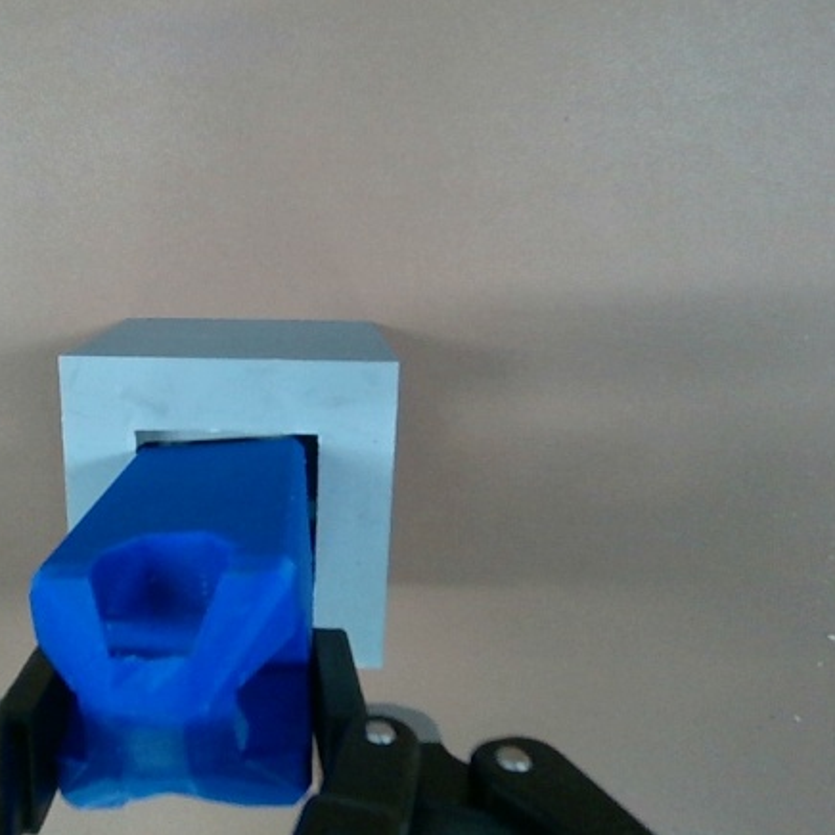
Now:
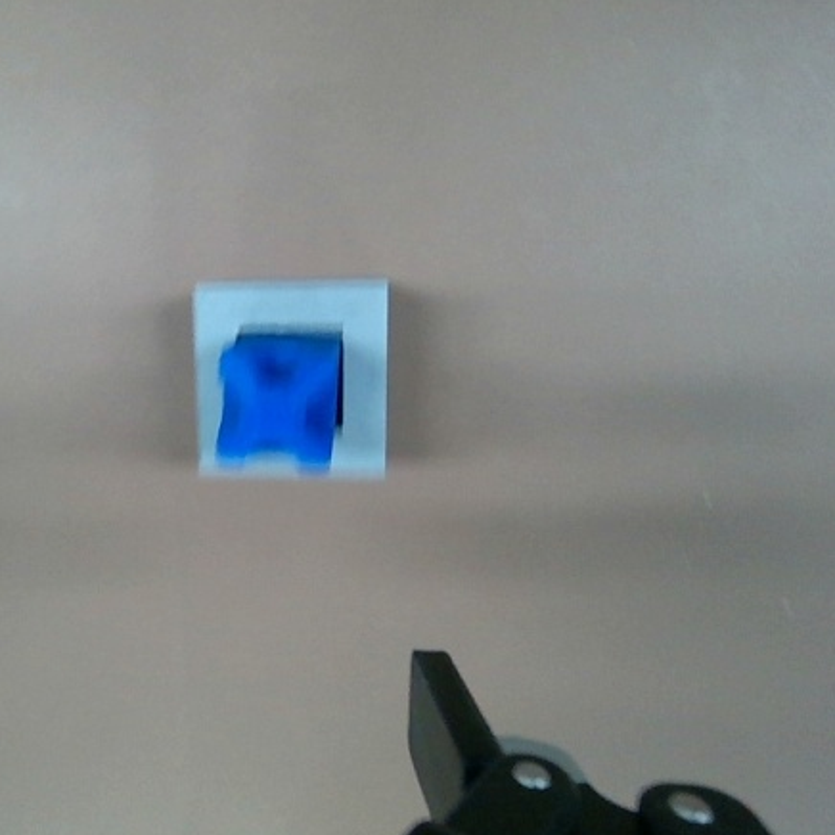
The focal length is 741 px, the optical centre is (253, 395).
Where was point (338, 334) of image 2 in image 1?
[308, 438]
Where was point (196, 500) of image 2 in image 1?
hidden
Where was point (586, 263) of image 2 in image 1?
[676, 294]
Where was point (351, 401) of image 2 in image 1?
[331, 542]
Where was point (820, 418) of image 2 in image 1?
out of view
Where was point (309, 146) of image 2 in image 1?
[255, 110]
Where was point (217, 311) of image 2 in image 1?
[99, 403]
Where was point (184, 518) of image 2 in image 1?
hidden
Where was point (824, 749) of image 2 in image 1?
out of view
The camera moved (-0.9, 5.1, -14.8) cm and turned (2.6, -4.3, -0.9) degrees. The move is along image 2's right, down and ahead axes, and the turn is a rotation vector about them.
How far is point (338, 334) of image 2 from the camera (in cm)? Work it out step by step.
In image 1: (308, 438)
Lens distortion: small
Without the rotation = (308, 438) rotated by (-2.6, 4.3, 0.9) degrees = (364, 474)
Disparity in y = 474 - 334 = 140 px
Pixels from centre = 474 - 395 = 79 px
Depth = (focal length · move down - pixels from centre · move ahead) / disparity = (741 · 5.1 - 79 · (-14.8)) / 140 = (3779.1 - (-1169.2)) / 140 = 4948.3 / 140 = 35.3 cm
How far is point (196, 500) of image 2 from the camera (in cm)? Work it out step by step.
In image 1: hidden, so can't triangulate
Estimated depth ≈ 45.4 cm
